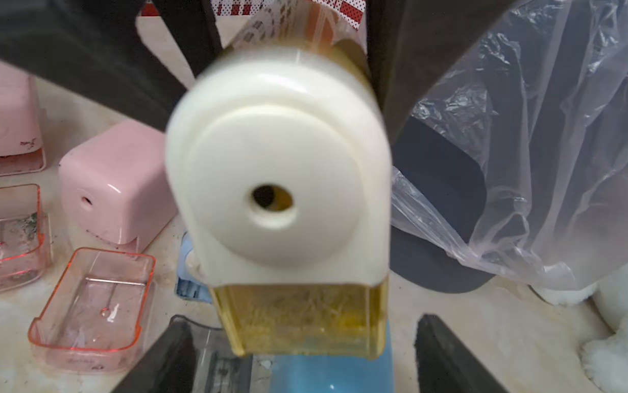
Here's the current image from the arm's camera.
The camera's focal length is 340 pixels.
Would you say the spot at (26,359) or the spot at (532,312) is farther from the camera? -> spot at (532,312)
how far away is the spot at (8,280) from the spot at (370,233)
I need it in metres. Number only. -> 0.270
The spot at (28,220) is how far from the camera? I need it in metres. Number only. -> 0.256
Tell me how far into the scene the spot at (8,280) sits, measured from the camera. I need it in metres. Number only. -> 0.229
